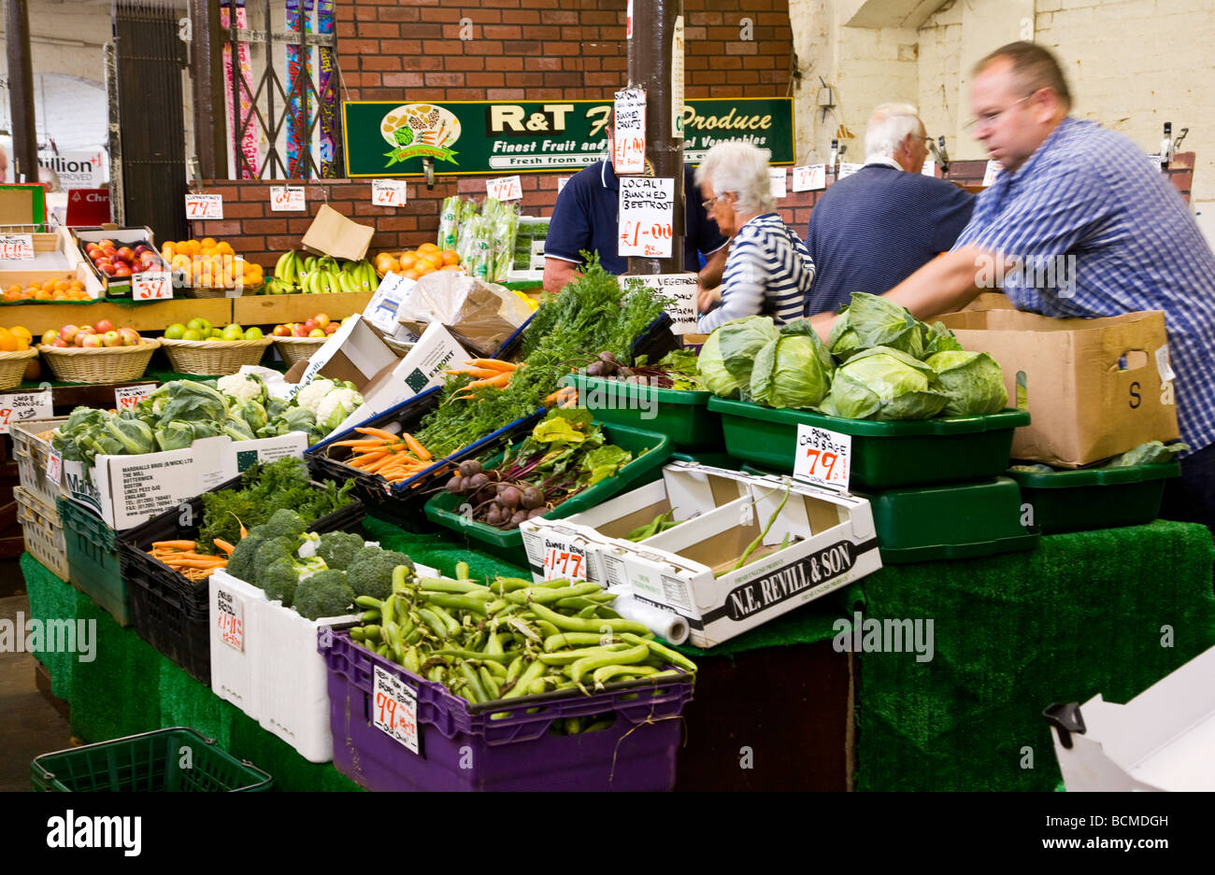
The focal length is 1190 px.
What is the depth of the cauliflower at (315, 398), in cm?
448.8
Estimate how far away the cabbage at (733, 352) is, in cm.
287.7
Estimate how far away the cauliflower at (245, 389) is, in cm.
474.2
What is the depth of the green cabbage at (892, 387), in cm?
256.2
